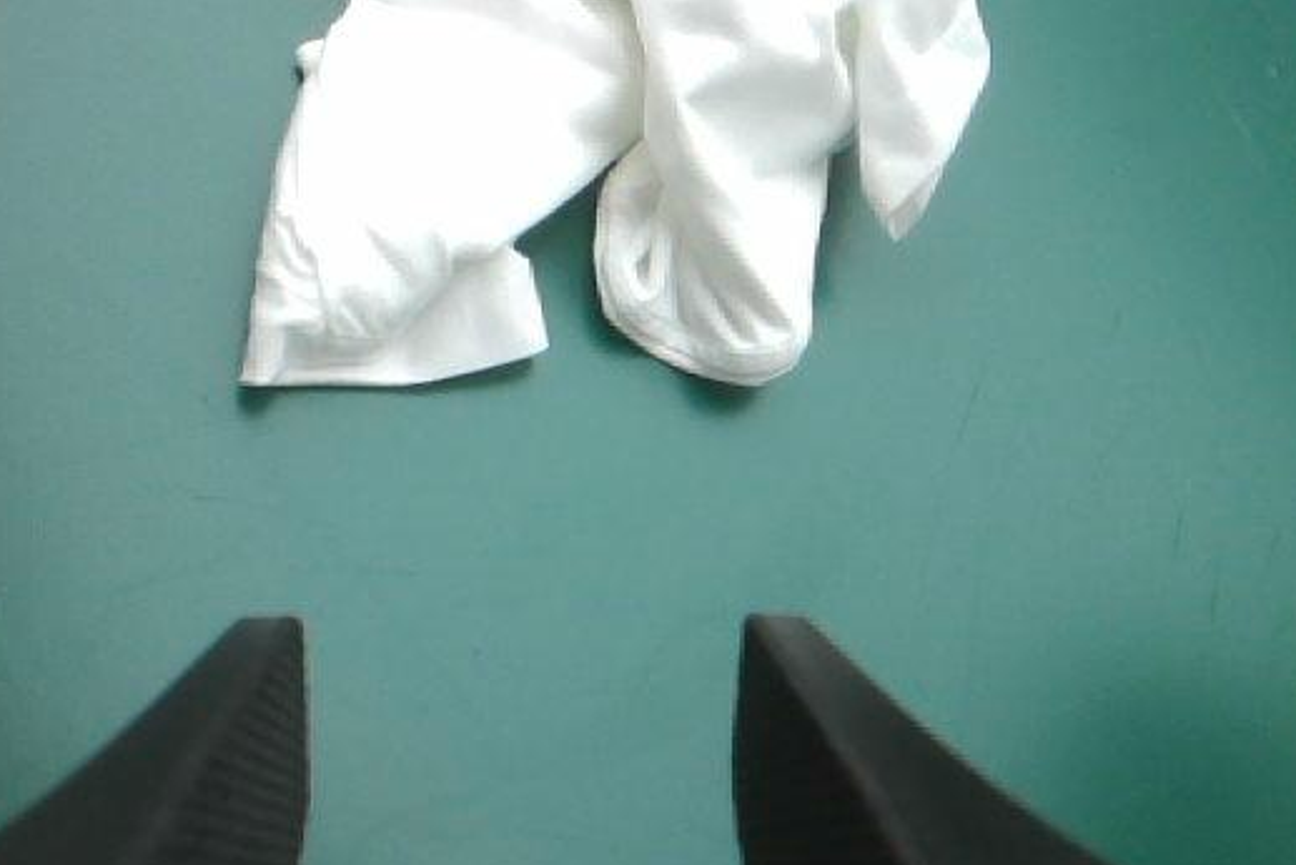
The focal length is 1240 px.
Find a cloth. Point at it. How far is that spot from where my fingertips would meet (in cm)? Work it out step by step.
Where the fingertips would meet: pixel (535, 702), depth ≈ 12.0 cm
Cloth: pixel (698, 11), depth ≈ 30.4 cm
Forward = object depth - fingertip depth = 30.4 - 12.0 = 18.4 cm
Right of the fingertips ≈ 4.2 cm
Down from the fingertips ≈ -12.1 cm
Total distance = √(forward² + right² + down²) = √(18.4² + 4.2² + (-12.1)²) = 22.4 cm
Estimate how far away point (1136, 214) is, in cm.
39.0
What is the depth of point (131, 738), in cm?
9.2
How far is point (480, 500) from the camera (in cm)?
29.0
